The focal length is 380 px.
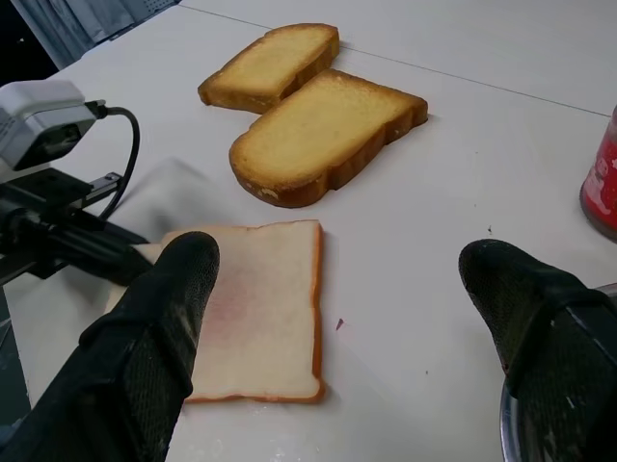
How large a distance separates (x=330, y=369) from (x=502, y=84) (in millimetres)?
260

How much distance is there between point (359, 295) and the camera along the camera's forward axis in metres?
0.22

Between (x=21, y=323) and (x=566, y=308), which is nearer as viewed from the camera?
(x=566, y=308)

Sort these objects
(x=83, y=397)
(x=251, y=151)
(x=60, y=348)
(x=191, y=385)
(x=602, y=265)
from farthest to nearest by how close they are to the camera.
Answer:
(x=251, y=151) → (x=60, y=348) → (x=602, y=265) → (x=191, y=385) → (x=83, y=397)

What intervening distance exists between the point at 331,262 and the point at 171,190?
160mm

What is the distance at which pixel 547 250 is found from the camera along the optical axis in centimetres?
20.8

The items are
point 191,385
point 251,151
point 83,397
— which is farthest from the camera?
point 251,151

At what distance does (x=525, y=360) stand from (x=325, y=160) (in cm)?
20.9

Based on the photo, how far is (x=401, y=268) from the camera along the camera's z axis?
0.22 metres

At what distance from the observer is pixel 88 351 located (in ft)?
0.20

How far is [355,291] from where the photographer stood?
0.717ft

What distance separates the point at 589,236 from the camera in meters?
0.21

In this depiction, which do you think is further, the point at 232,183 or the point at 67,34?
the point at 67,34

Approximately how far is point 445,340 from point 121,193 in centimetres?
27.6

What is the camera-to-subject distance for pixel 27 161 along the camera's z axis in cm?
19.5

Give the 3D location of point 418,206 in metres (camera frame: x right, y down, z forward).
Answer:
(0.074, -0.017, 0.244)

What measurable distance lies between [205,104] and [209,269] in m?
0.33

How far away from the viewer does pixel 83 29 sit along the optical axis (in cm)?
108.1

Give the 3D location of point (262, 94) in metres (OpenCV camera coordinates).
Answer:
(-0.037, -0.123, 0.338)

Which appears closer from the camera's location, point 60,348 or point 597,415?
point 597,415

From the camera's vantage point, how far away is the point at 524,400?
3.03 inches

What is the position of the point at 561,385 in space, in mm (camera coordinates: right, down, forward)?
(45, 27, 66)

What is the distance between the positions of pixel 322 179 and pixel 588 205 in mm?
155
